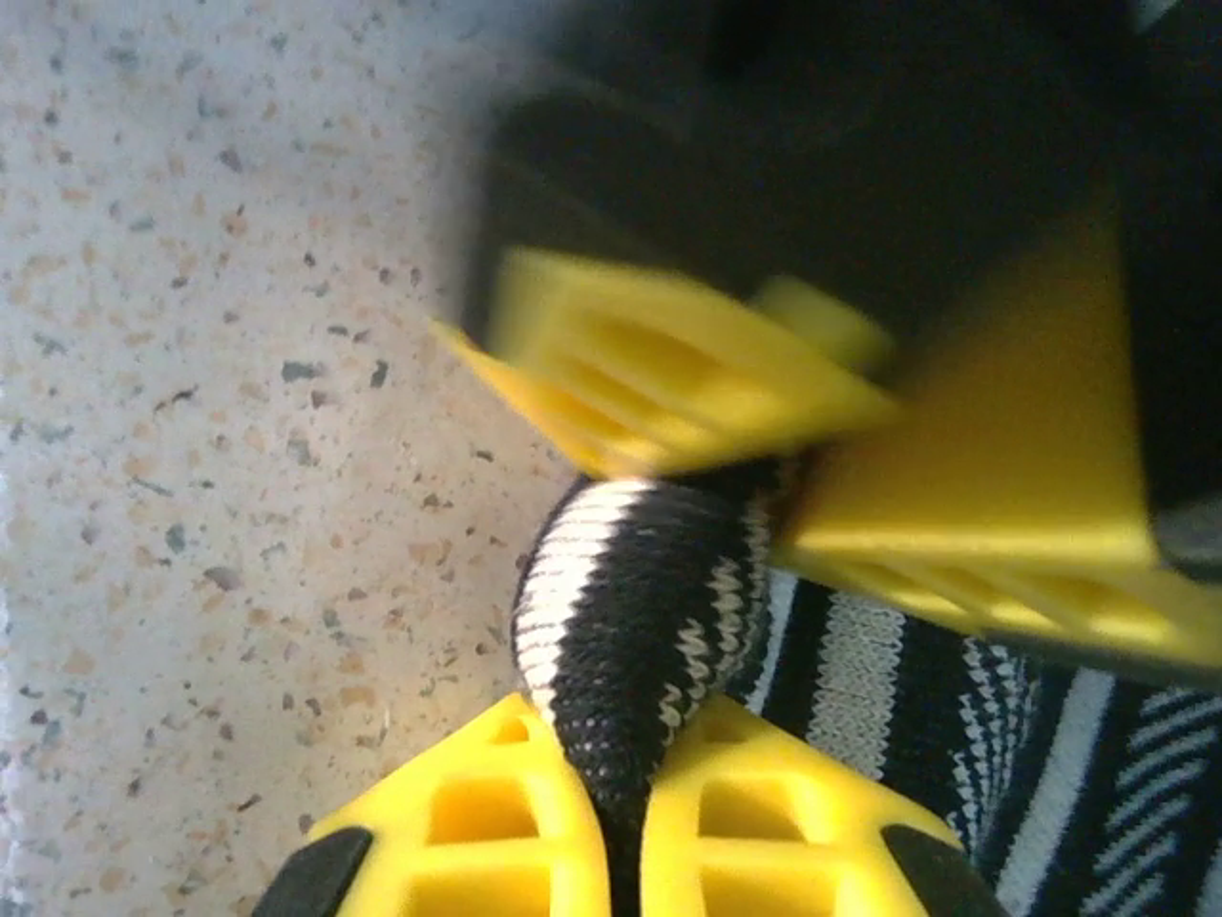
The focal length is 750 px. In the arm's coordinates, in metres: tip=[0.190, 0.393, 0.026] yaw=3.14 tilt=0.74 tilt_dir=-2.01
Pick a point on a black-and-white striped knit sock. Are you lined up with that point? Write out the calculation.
Black-and-white striped knit sock: at (1075, 782)
Going straight down, the gripper lands at: (583, 726)
Offset right in the picture: about 0.096 m
Offset up in the picture: about -0.016 m
Picture right, in the arm's axes = (cos(yaw), sin(yaw)) = (cos(3.14), sin(3.14)) = (-1.000, 0.002)
Picture up, in the arm's axes = (-sin(yaw), cos(yaw)) = (-0.002, -1.000)
Move = offset right * picture right + offset up * picture up = 0.096 * (-1.000, 0.002) + (-0.016) * (-0.002, -1.000) = (-0.096, 0.016) m
Target = tip + move = (0.190, 0.393) + (-0.096, 0.016) = (0.094, 0.409) m
Distance to move = sqrt((-0.096)^2 + 0.016^2) = 0.097 m
Lined up (within 0.02 m)? 0.097 >= 0.02, so no
